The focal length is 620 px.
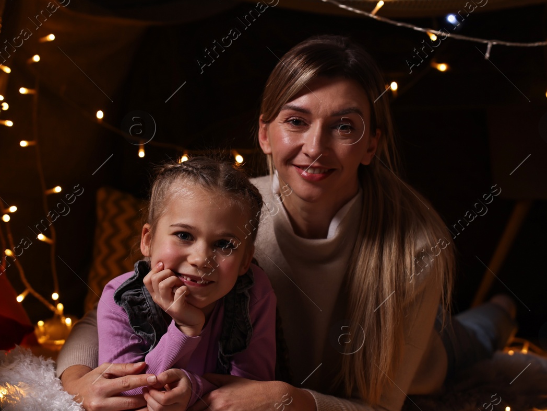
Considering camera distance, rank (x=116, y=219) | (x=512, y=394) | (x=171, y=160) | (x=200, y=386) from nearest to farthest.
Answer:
(x=200, y=386), (x=171, y=160), (x=512, y=394), (x=116, y=219)

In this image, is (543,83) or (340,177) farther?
(543,83)

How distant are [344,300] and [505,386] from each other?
1.64ft

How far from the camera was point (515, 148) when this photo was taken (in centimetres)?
192

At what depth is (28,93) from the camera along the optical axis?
1.58 m

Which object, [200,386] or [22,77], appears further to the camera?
[22,77]

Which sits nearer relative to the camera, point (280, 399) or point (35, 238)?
point (280, 399)

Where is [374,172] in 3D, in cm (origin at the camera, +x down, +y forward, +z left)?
(-7, 129, -21)

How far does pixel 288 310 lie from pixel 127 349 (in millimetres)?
380

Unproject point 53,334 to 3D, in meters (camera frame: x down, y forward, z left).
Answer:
(0.34, 1.57, 0.57)

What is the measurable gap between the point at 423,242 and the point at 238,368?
44 centimetres

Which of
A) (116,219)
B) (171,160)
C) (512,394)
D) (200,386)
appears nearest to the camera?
(200,386)

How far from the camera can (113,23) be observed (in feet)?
5.17

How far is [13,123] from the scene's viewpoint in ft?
5.17

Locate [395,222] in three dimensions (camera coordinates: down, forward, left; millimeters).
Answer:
(34, 1217, -237)

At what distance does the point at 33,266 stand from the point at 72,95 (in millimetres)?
475

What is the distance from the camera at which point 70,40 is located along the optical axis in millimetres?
1561

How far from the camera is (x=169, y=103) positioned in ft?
5.87

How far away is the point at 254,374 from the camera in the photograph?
1024 millimetres

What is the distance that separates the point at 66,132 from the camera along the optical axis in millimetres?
1665

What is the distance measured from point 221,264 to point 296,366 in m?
0.40

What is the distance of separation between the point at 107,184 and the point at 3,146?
322mm

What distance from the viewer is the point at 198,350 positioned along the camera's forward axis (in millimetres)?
1004
